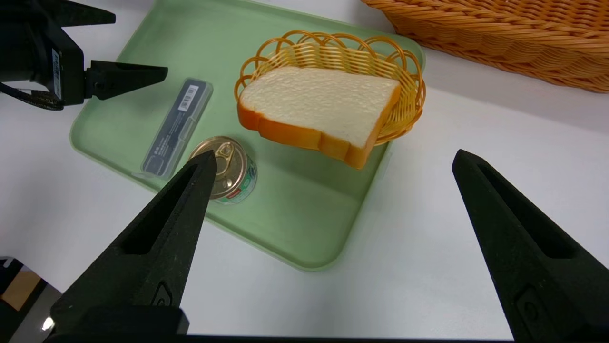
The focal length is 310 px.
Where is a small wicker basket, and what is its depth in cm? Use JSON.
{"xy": [305, 49], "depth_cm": 31.8}
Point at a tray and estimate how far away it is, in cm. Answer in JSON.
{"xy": [197, 36], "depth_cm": 41.3}
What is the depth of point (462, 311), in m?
0.256
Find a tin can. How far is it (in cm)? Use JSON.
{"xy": [238, 172], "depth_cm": 29.9}
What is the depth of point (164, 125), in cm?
36.0
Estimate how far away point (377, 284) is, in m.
0.276
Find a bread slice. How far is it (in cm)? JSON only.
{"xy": [316, 108], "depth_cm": 25.9}
